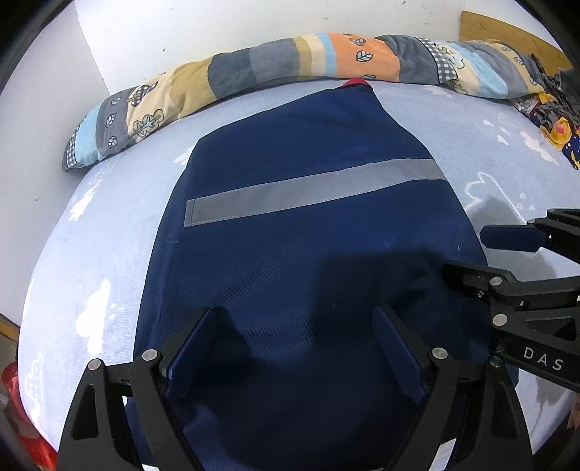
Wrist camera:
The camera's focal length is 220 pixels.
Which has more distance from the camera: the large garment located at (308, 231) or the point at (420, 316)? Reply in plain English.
Of the pair the point at (420, 316) and the large garment located at (308, 231), the one farther out is the large garment located at (308, 231).
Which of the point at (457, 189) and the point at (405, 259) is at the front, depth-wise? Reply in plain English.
Of the point at (457, 189) and the point at (405, 259), the shallower in depth is the point at (405, 259).
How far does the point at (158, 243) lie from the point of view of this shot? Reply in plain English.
The distance from the camera to the point at (158, 243) is 15.7 cm.
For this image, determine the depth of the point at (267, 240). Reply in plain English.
From where the picture was taken, the point at (267, 240) is about 14.5 cm away.
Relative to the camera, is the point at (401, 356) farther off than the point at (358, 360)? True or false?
False.
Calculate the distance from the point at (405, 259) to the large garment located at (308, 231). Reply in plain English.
The straight-line distance between the point at (405, 259) and the large garment located at (308, 231) is 6.5 cm.
